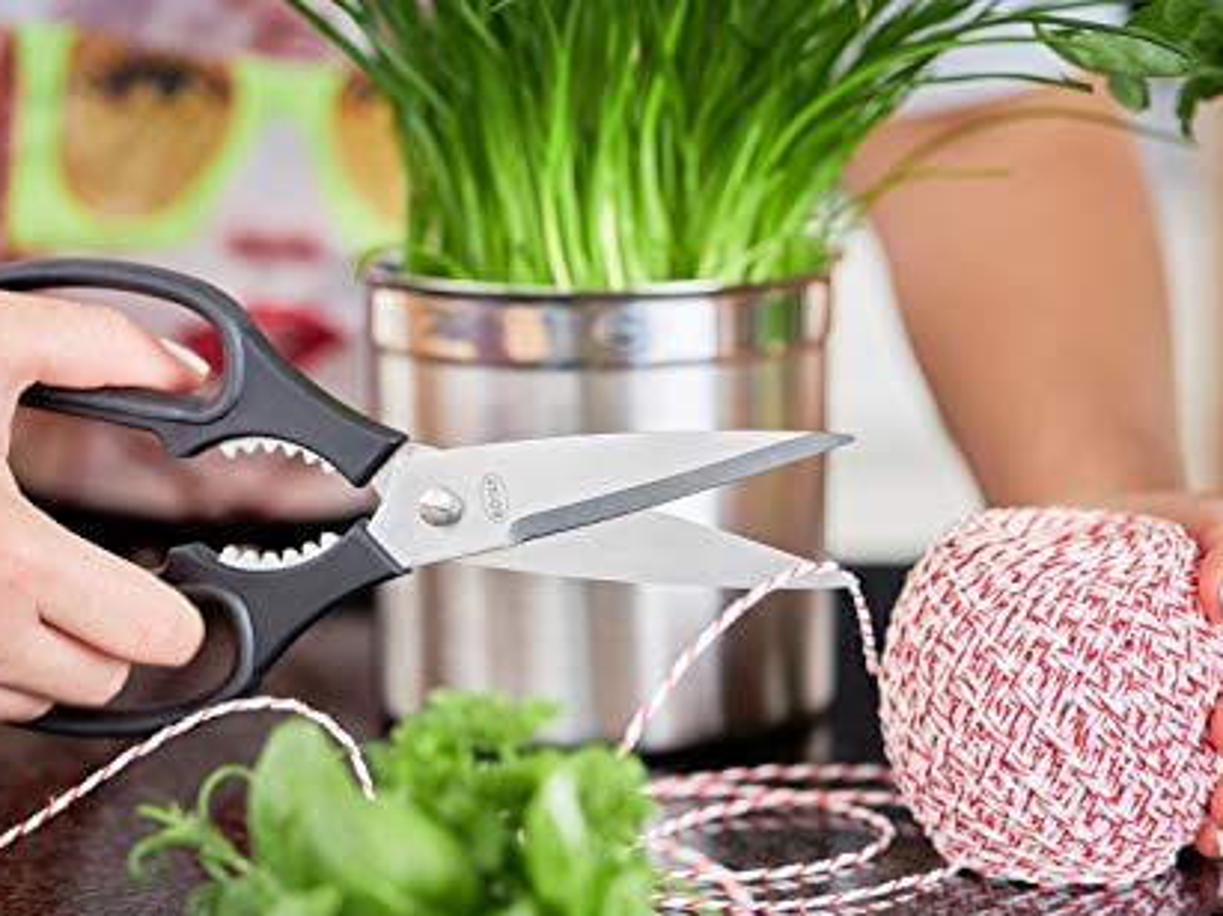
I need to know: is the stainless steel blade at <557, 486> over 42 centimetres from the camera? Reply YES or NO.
YES
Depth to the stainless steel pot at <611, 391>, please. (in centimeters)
82.9
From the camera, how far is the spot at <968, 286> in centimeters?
109.8
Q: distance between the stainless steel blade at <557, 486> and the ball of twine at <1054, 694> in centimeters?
12.1
